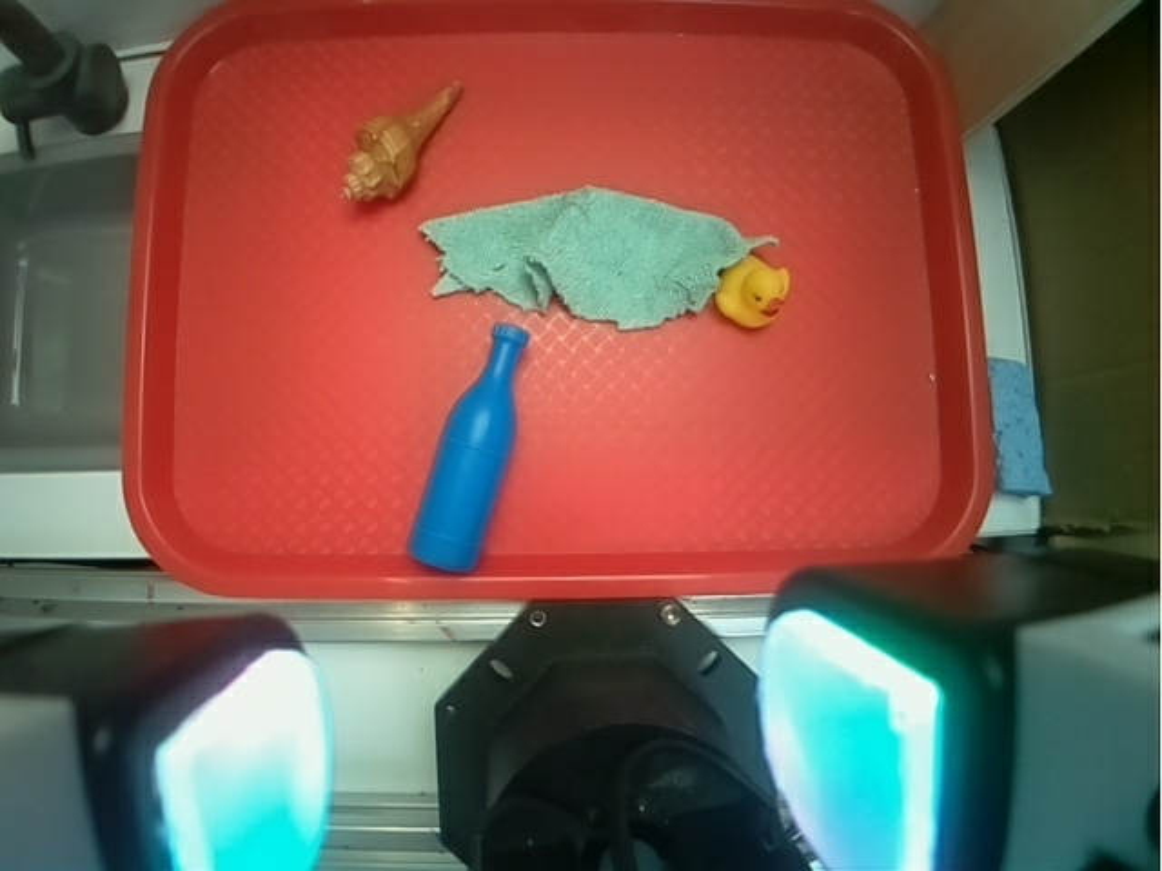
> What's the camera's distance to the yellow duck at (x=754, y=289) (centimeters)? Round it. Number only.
26
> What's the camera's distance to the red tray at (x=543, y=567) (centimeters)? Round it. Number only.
27
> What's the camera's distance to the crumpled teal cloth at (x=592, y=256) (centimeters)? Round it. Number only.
28
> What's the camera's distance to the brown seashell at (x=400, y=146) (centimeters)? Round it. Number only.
27
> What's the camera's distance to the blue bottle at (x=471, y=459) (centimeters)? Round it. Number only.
25
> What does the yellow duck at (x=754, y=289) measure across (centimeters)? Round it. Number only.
3
